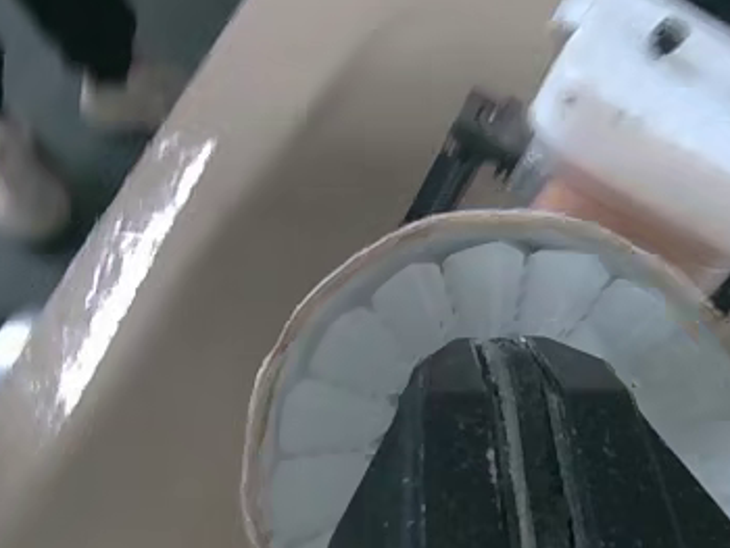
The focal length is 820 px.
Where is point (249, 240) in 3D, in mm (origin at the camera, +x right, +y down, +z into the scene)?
(-40, -11, 289)

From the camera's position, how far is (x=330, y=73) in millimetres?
322

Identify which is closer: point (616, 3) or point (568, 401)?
point (568, 401)

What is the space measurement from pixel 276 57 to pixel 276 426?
246 mm

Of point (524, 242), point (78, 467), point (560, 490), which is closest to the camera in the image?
point (560, 490)

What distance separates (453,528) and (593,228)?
0.196ft

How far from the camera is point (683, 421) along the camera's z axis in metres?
0.107

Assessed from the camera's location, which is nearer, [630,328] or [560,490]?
[560,490]

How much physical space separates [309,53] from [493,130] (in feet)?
0.585

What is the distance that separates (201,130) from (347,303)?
222 millimetres

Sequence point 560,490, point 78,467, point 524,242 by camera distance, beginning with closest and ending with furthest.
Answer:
point 560,490 → point 524,242 → point 78,467

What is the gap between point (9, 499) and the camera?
0.253m

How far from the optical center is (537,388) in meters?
0.073

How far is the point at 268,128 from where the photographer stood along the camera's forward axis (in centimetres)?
31.2

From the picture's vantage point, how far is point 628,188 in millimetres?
134

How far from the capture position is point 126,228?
295 millimetres

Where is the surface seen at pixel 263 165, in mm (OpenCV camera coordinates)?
(-37, -39, 304)

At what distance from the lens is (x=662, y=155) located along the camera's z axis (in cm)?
12.8

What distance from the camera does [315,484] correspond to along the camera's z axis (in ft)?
0.348

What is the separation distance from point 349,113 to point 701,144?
200 mm

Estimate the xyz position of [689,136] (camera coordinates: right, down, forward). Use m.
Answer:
(0.052, -0.022, 0.127)

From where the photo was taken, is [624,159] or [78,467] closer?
[624,159]
